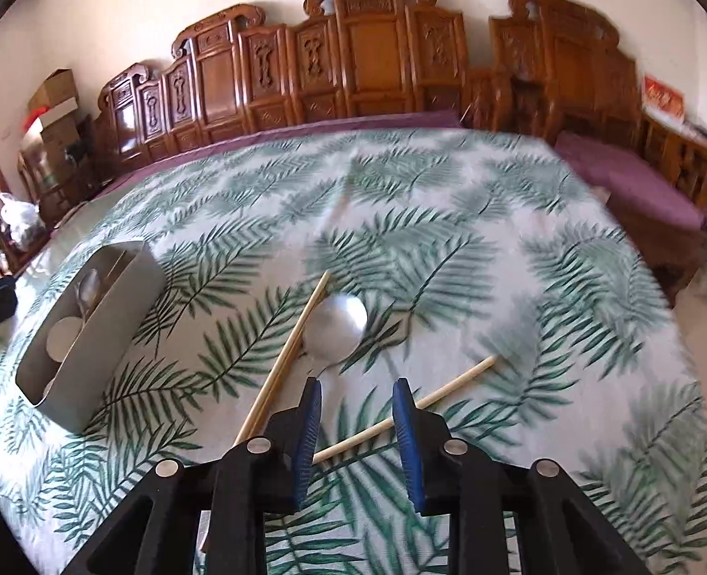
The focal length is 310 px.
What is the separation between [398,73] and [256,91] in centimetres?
60.0

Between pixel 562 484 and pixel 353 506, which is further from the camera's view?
pixel 353 506

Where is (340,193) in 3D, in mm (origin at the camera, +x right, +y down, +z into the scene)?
(-17, -117, 370)

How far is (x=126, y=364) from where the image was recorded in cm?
22.2

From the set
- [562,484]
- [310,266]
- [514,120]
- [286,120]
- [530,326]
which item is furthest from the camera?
[286,120]

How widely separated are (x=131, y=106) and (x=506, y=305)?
199.2 centimetres

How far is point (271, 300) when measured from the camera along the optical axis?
252 millimetres

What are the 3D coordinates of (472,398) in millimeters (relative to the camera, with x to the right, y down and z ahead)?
(73, 66, 169)

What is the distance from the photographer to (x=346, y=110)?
108.9 centimetres

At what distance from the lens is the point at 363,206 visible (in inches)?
13.43

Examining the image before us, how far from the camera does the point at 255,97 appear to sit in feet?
3.640

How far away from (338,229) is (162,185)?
0.513 meters

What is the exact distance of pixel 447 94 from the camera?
0.972 metres

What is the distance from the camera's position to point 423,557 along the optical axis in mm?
106

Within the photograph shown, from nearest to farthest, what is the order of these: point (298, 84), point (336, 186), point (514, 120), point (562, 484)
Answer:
point (562, 484) → point (336, 186) → point (514, 120) → point (298, 84)

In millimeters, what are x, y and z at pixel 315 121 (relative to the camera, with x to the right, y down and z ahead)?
(-158, -692, 1135)

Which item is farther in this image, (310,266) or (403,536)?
(310,266)

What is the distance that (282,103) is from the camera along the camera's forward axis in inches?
43.80

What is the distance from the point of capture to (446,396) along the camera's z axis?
0.173 m

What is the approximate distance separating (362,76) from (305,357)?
1.189m

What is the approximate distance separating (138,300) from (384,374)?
24.8 centimetres

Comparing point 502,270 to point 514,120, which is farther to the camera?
point 514,120

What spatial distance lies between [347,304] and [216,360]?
0.359 ft
